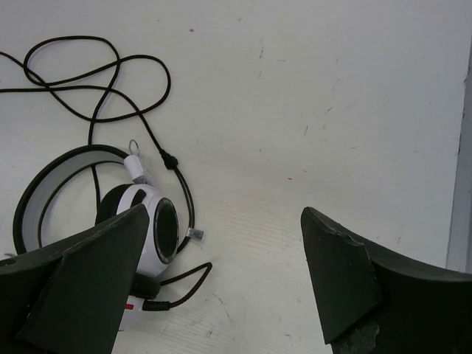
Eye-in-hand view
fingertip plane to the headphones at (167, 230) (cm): 6
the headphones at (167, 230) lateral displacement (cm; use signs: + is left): +6
